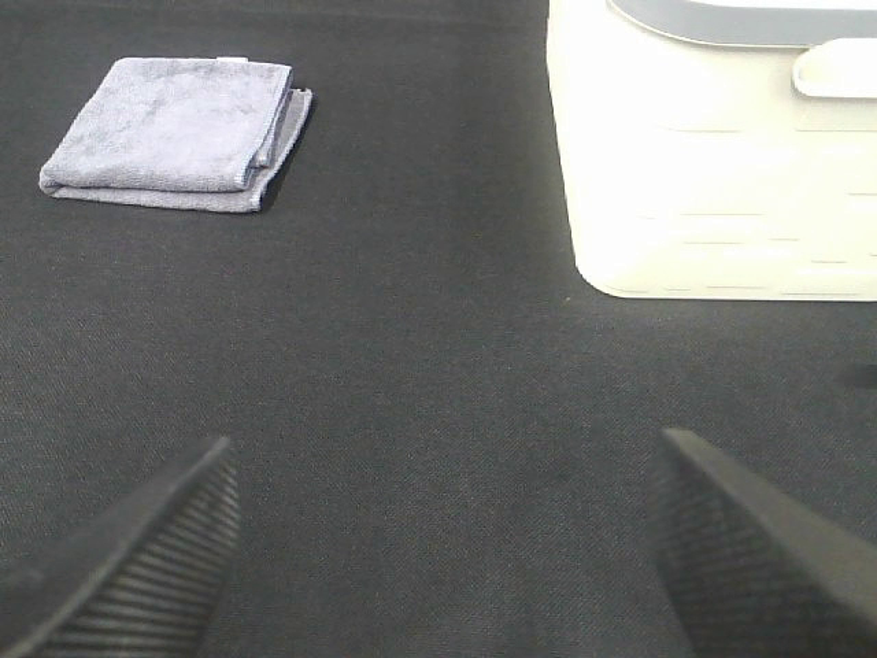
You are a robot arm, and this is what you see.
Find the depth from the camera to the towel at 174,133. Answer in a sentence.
Measured from the camera, the towel at 174,133 is 50.1 cm away.
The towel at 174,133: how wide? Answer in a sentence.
The real-world width of the towel at 174,133 is close to 16.0 cm.
